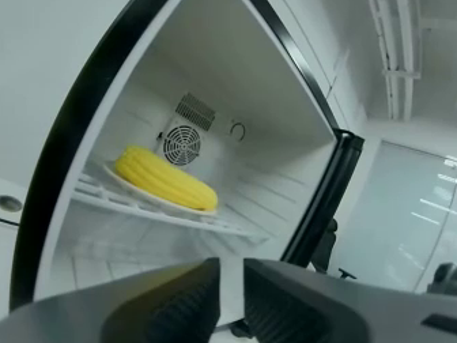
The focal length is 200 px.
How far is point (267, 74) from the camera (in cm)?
27.9
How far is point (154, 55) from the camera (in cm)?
32.1
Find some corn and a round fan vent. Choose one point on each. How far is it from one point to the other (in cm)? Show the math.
Corn: pixel (146, 170), depth ~ 24.6 cm
Round fan vent: pixel (182, 146), depth ~ 40.3 cm
Difference in the image plane ~ 4.2 cm
Depth difference = 40.3 - 24.6 = 15.7 cm
Total distance = sqrt(difference in the image plane**2 + depth difference**2) = sqrt(4.2**2 + 15.7**2) = 16.3 cm
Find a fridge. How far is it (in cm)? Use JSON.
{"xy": [197, 75], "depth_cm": 37.7}
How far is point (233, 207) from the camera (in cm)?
48.9
